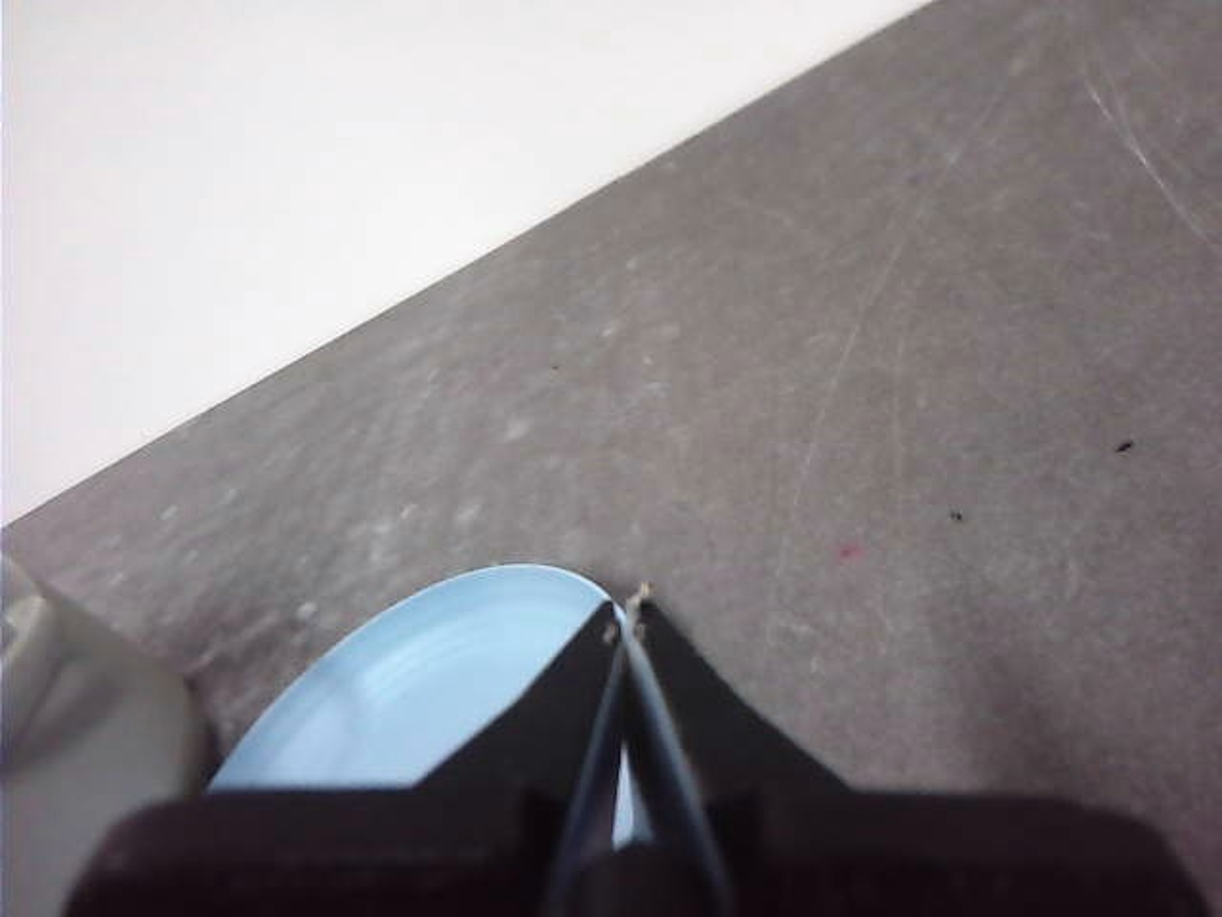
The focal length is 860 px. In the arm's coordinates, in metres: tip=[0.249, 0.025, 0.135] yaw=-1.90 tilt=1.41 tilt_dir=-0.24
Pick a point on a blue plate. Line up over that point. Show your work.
Blue plate: pixel (413, 682)
Where the gripper would land: below the image
Offset right in the image: about -0.155 m
Offset up in the image: about 0.150 m
Image right, in the arm's axes = (cos(yaw), sin(yaw)) = (cos(-1.90), sin(-1.90)) = (-0.323, -0.946)
Image up, in the arm's axes = (-sin(yaw), cos(yaw)) = (0.946, -0.323)
Move = offset right * image right + offset up * image up = -0.155 * (-0.323, -0.946) + 0.150 * (0.946, -0.323) = (0.192, 0.098) m
Goal = tip + move = (0.249, 0.025) + (0.192, 0.098) = (0.441, 0.123) m
Distance to move = sqrt(0.192^2 + 0.098^2) = 0.216 m
Lined up before the move (within 0.02 m)? 0.216 >= 0.02, so no
